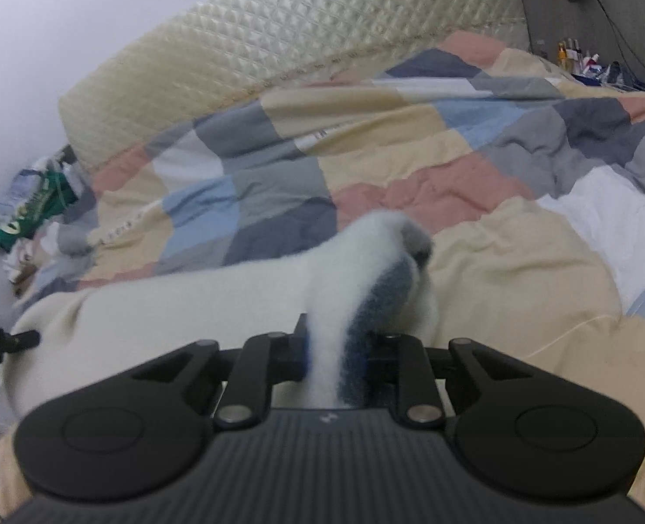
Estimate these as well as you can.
* **padded headboard in view:** Y
* **viewer distance to the spot at [348, 34] (cm):** 83.3
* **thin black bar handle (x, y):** thin black bar handle not found
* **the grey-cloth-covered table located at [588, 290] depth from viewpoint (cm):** not in the image
